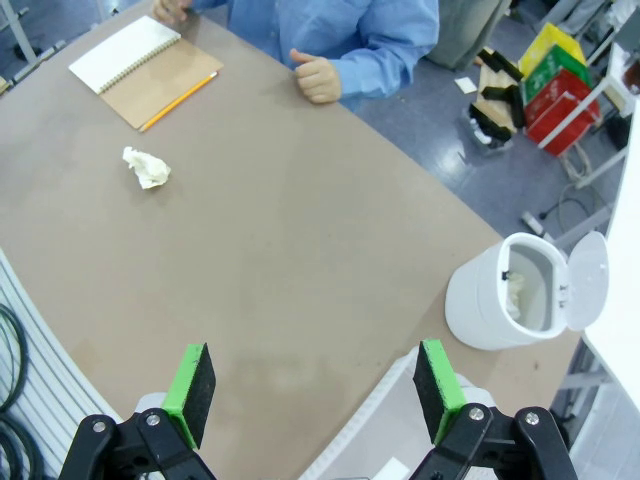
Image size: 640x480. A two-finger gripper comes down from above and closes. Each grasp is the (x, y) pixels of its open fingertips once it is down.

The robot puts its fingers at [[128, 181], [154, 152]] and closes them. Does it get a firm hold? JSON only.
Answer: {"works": true}

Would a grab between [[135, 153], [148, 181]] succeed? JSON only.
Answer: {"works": false, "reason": "too_narrow"}

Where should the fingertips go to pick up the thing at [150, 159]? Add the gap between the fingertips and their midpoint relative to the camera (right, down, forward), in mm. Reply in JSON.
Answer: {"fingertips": [[129, 187], [158, 153]], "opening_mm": 71, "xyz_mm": [-271, -121, 506]}

